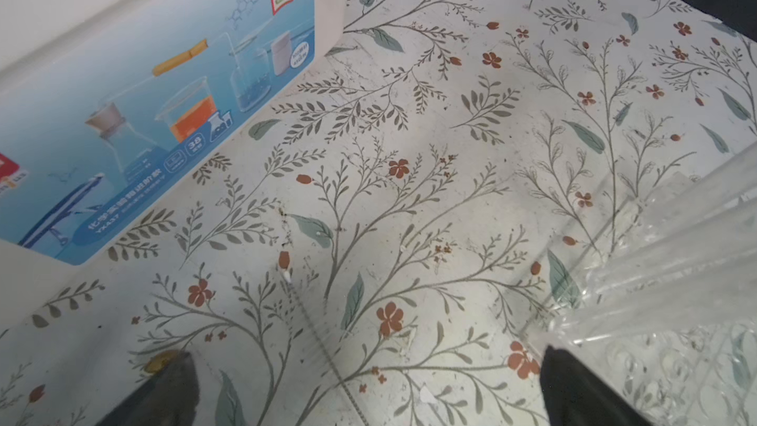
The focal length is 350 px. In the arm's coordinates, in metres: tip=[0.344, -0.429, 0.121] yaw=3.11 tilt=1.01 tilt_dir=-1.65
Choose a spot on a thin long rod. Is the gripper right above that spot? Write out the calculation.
Thin long rod: pixel (329, 355)
Spot straight below the gripper: (353, 385)
Offset right in the image ≈ -0.012 m
Offset up in the image ≈ 0.014 m
Image right, in the arm's axes = (cos(yaw), sin(yaw)) = (cos(3.11), sin(3.11)) = (-1.000, 0.032)
Image up, in the arm's axes = (-sin(yaw), cos(yaw)) = (-0.032, -1.000)
Move = offset right × image right + offset up × image up = -0.012 × (-1.000, 0.032) + 0.014 × (-0.032, -1.000) = (0.012, -0.014) m
Goal = tip + move = (0.344, -0.429) + (0.012, -0.014) = (0.356, -0.443) m
Length of the move = √(0.012² + (-0.014)²) = 0.018 m
Lined up (within 0.02 m)? 0.018 < 0.02, so yes
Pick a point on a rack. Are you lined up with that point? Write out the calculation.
Rack: pixel (683, 360)
Spot straight below the gripper: (353, 385)
Offset right in the image ≈ 0.185 m
Offset up in the image ≈ 0.010 m
Image right, in the arm's axes = (cos(yaw), sin(yaw)) = (cos(3.11), sin(3.11)) = (-1.000, 0.032)
Image up, in the arm's axes = (-sin(yaw), cos(yaw)) = (-0.032, -1.000)
Move = offset right × image right + offset up × image up = 0.185 × (-1.000, 0.032) + 0.010 × (-0.032, -1.000) = (-0.185, -0.004) m
Goal = tip + move = (0.344, -0.429) + (-0.185, -0.004) = (0.159, -0.433) m
Length of the move = √((-0.185)² + (-0.004)²) = 0.185 m
Lined up (within 0.02 m)? 0.185 ≥ 0.02, so no
